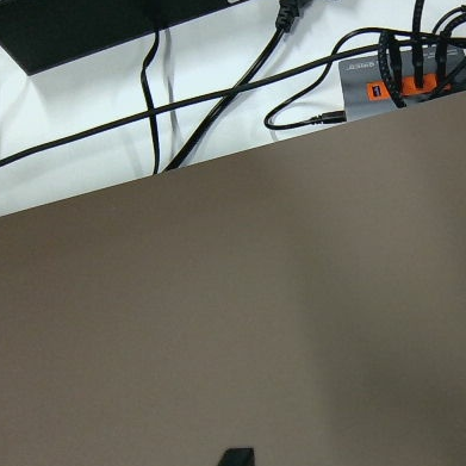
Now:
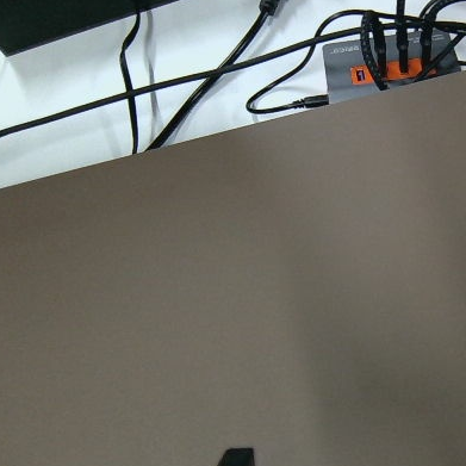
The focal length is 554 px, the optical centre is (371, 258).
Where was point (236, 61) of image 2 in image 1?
[253, 79]
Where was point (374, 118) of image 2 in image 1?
[392, 136]
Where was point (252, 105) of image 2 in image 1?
[269, 121]
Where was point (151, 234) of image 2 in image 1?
[176, 251]
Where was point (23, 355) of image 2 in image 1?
[53, 371]
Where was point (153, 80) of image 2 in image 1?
[172, 98]
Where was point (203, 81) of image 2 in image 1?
[221, 99]
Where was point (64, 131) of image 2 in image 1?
[87, 149]
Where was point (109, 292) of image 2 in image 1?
[135, 309]
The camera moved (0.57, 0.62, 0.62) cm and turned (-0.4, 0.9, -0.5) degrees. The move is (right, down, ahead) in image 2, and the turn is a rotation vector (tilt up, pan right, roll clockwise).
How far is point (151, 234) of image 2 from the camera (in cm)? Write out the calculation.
Same point in image 1: (176, 251)
Lens distortion: small
Without the rotation = (176, 251) rotated by (0.4, -0.9, 0.5) degrees = (166, 245)
Parallax in x = 166 - 151 = 15 px
Pixels from centre = 166 - 371 = -205 px
Depth = (focal length * move right - pixels from centre * move ahead) / parallax = (554 * 0.57 - (-205) * 0.62) / 15 = (315.78 - (-127.1)) / 15 = 442.88 / 15 = 29.5 cm
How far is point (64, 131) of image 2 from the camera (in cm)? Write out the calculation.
Same point in image 1: (87, 149)
Lens distortion: small
Without the rotation = (87, 149) rotated by (0.4, -0.9, 0.5) degrees = (76, 142)
Parallax in x = 76 - 64 = 12 px
Pixels from centre = 76 - 371 = -295 px
Depth = (focal length * move right - pixels from centre * move ahead) / parallax = (554 * 0.57 - (-295) * 0.62) / 12 = (315.78 - (-182.9)) / 12 = 498.68 / 12 = 41.6 cm
